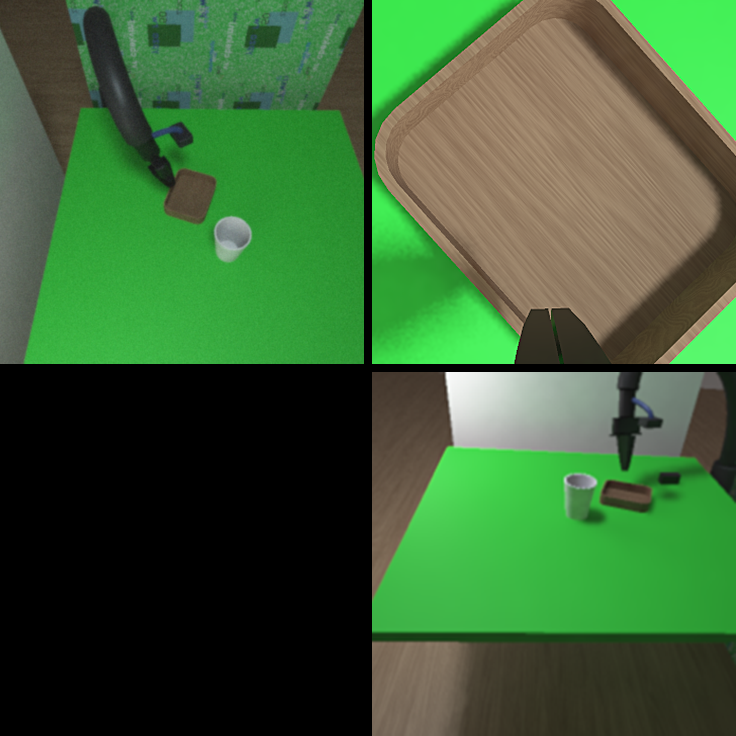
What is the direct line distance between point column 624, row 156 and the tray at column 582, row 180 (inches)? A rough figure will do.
roughly 1 inch

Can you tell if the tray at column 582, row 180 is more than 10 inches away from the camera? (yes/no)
no

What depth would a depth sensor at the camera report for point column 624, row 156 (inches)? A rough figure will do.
It's 8 inches away.

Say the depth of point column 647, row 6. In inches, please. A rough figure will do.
Around 9 inches.

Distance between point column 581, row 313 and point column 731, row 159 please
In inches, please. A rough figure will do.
Best guess: 4 inches.

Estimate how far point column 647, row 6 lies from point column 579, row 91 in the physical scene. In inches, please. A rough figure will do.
Roughly 2 inches in a straight line.

